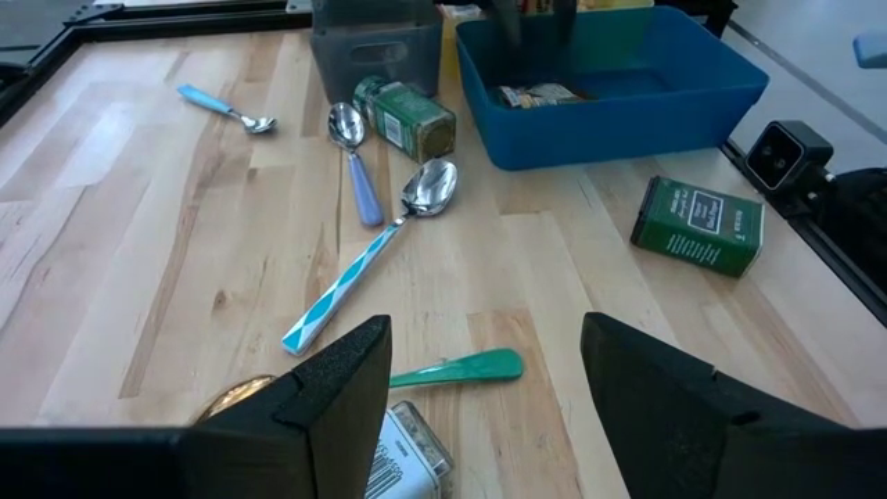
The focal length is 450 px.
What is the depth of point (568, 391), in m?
0.270
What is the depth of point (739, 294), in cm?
31.7
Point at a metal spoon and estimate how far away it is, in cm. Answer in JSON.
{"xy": [426, 194], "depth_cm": 36.9}
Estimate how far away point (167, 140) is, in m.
0.452
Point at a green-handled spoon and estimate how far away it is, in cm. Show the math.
Pixel: (494, 365)
Edge pixels: (405, 373), (521, 362)
Size in the image = sqrt((521 - 405)^2 + (373 - 362)^2) = 117 px
True size: about 7.1 cm
Depth = focal length * true size / size in the image = 450 * 7.1 / 117 = 27.3 cm
